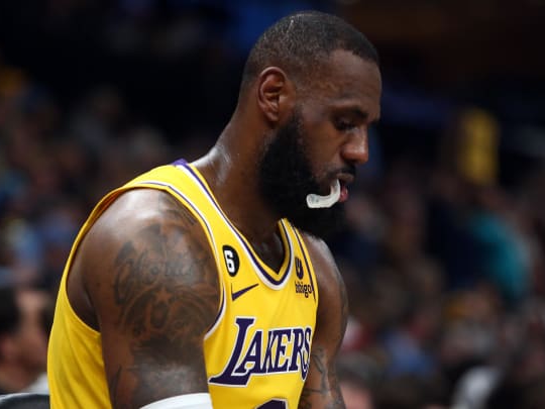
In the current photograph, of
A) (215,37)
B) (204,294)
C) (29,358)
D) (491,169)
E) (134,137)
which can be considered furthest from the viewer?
(491,169)

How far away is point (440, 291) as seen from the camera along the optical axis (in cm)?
2084

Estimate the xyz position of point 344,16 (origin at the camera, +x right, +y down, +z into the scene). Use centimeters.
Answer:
(87, -226, 2790)

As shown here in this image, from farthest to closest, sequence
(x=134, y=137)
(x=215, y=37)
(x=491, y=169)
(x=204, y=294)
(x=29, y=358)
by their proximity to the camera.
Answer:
1. (x=491, y=169)
2. (x=215, y=37)
3. (x=134, y=137)
4. (x=29, y=358)
5. (x=204, y=294)

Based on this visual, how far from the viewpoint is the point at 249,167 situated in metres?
5.67

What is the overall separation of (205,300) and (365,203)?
16838 mm

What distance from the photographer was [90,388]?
5333 mm

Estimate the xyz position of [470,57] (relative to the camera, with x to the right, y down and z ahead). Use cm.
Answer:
(288, -214, 3355)

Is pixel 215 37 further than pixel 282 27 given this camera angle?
Yes

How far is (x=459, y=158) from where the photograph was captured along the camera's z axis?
26861 mm

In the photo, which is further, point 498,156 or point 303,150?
point 498,156

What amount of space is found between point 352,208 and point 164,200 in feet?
51.9

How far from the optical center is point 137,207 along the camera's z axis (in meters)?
5.14

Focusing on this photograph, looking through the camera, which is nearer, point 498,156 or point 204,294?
point 204,294

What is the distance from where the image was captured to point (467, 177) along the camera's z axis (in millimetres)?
24938

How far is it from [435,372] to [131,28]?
6.98m

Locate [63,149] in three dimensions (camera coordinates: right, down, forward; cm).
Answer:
(-160, -42, 1768)

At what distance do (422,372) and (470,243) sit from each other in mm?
7340

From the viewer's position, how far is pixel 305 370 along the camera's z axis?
5.88 m

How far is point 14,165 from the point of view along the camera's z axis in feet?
54.7

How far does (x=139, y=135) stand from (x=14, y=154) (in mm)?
2730

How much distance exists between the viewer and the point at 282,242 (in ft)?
20.1

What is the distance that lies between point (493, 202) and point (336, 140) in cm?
1824
